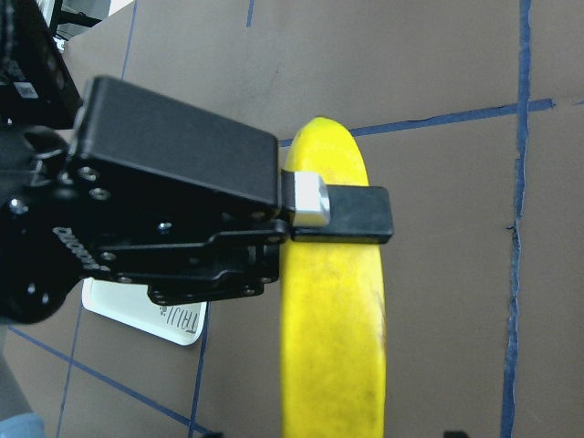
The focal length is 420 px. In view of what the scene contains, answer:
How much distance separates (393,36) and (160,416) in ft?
2.03

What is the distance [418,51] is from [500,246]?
232mm

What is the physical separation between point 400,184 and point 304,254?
0.31 m

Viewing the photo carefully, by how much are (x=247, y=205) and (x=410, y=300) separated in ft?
1.05

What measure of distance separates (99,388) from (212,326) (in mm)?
320

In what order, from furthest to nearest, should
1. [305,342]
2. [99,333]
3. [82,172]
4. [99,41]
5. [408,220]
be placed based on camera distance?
[99,41] → [99,333] → [408,220] → [305,342] → [82,172]

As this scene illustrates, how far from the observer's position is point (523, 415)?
341 millimetres

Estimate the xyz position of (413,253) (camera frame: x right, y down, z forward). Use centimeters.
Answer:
(12.2, 3.6, 42.6)

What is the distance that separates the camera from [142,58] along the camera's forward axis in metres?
0.88

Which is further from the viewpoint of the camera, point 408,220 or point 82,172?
point 408,220

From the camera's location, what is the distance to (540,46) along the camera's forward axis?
1.259 ft

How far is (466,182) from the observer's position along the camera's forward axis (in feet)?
1.33

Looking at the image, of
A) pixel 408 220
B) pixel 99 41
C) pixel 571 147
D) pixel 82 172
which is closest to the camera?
pixel 82 172

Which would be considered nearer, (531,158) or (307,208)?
(307,208)

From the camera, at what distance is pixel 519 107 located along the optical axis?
0.39 m

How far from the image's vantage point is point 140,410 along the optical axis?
66.9cm

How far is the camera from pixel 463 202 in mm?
403

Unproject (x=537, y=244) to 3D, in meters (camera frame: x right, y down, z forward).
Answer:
(0.207, 0.022, 0.357)

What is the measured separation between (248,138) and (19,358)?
3.739 ft

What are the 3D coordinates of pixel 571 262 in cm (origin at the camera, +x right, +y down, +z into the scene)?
(22.4, 3.6, 33.9)

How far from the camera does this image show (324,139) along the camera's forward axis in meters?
0.18

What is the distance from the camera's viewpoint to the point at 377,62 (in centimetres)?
49.7

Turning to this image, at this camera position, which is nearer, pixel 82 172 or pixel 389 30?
pixel 82 172
